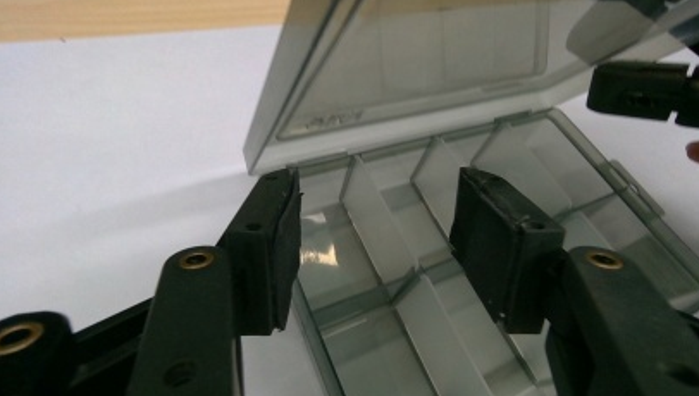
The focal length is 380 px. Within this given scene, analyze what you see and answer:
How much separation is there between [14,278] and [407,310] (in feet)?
0.565

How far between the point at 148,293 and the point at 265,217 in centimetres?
11.9

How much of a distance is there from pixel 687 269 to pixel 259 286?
0.741ft

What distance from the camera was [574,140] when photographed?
0.230 metres

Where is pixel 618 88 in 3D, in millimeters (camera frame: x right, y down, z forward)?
(143, -58, 194)

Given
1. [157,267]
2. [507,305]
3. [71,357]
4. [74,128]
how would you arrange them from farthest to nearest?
[74,128] → [157,267] → [507,305] → [71,357]

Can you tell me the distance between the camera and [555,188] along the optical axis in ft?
0.647

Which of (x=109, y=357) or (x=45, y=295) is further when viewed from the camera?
(x=45, y=295)

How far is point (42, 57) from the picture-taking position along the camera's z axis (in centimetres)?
23.3

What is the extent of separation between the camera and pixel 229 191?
0.206 meters

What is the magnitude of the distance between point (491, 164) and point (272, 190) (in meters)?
0.173

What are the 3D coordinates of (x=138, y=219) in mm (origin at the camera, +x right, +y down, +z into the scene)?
(-105, 11, 188)

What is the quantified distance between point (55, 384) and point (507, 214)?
0.087 metres

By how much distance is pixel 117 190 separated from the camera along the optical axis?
194mm

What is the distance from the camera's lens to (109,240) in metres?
0.179

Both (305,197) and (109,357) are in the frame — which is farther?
(305,197)

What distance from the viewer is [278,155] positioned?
0.176 meters

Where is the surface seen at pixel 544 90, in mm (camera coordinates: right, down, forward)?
(115, -63, 217)

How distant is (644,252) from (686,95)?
3.37 inches

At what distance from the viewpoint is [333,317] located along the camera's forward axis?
0.529 ft

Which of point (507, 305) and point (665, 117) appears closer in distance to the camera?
point (507, 305)

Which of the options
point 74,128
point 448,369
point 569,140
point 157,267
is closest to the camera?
point 448,369

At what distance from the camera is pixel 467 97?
0.195 meters
